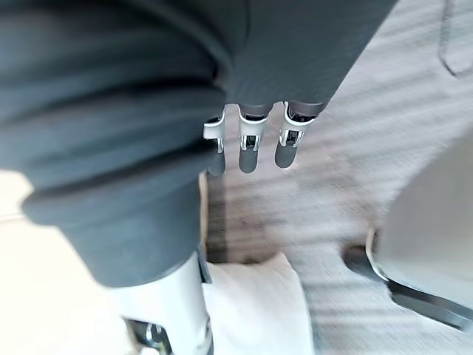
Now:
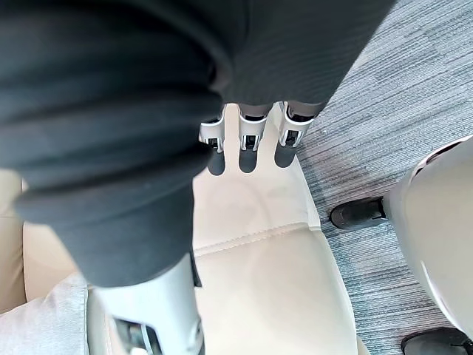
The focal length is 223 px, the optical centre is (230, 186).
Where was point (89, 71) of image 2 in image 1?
on the gripper
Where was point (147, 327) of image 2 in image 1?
moved
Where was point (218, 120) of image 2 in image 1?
on the gripper
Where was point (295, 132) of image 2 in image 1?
on the gripper
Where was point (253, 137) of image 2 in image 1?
on the gripper
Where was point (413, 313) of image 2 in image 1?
out of view
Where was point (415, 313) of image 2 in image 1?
out of view
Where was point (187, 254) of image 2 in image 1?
on the gripper
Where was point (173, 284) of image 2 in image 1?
on the gripper
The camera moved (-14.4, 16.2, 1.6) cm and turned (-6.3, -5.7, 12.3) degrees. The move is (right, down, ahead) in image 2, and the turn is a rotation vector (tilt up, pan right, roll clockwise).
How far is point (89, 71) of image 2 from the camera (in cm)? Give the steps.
Same point in image 1: it moves with the camera, so can't triangulate
Estimated depth ≈ 3.9 cm
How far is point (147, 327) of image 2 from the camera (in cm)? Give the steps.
Same point in image 1: it moved, so can't triangulate
Estimated depth ≈ 6.4 cm
